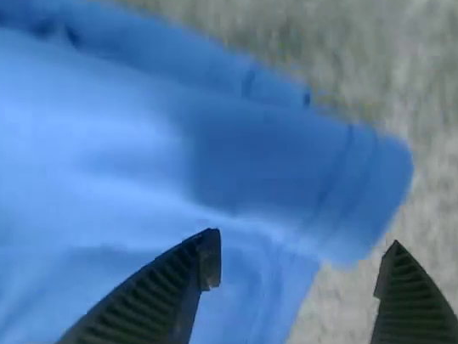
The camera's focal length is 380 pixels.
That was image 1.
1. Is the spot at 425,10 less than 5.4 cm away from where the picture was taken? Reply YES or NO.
NO.
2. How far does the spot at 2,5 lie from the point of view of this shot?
11.8 cm.
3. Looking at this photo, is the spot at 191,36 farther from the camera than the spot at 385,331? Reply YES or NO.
YES.
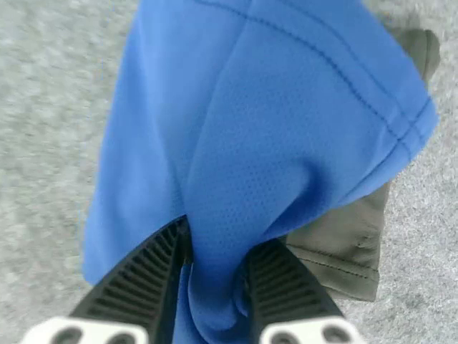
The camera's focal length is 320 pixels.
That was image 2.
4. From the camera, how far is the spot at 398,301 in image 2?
23.0 cm.
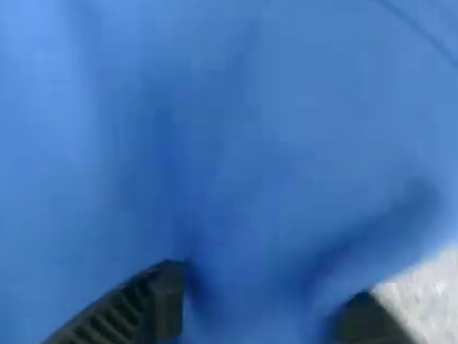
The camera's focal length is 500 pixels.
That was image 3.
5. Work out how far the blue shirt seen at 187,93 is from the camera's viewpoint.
13.1 cm.
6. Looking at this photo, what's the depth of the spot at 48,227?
13.5 cm.
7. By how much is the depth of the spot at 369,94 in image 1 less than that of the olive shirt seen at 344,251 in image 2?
5.9 cm.
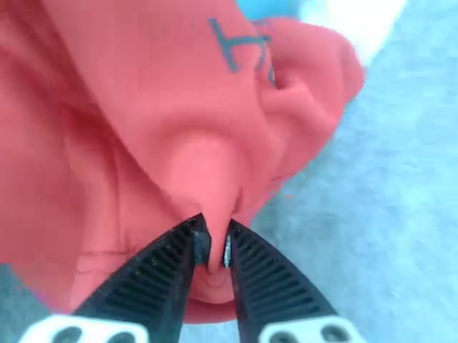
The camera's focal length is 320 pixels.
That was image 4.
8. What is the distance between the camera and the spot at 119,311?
8.0 cm.
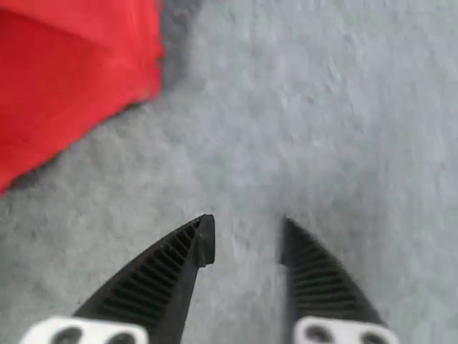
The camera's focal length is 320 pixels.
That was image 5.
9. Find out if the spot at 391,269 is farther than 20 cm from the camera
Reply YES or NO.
YES.
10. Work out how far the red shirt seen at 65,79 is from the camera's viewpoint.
20.4 cm.
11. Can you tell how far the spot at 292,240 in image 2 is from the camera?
19.3 cm.
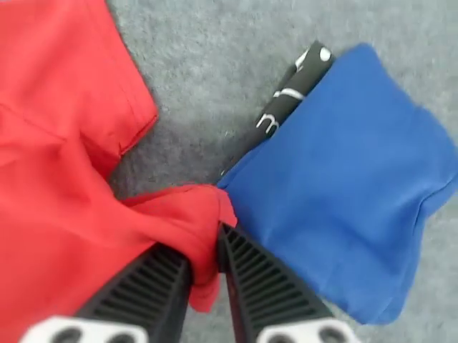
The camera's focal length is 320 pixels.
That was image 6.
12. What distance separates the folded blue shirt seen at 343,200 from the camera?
23.4 cm.
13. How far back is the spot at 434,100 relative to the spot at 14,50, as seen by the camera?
13.8 cm.
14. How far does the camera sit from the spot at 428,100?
31.8 cm.
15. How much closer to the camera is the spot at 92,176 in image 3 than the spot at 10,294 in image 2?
8.1 cm.
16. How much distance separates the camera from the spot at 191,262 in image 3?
13.9 cm.
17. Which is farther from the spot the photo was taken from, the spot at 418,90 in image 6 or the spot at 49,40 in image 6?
The spot at 418,90 in image 6.
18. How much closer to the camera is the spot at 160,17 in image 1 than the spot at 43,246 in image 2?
8.4 cm.
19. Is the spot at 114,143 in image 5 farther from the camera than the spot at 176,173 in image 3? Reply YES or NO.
YES.
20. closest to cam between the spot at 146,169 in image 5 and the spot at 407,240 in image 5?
The spot at 146,169 in image 5.
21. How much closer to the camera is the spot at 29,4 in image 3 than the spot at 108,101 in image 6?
7.6 cm.
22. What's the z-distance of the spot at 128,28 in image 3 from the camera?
12.7 cm.
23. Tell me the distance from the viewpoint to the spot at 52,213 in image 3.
13.5 cm.
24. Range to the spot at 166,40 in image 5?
21.2 cm.
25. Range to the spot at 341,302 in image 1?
18.1 cm.
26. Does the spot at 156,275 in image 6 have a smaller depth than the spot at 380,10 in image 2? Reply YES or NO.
YES.
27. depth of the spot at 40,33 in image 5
19.7 cm.
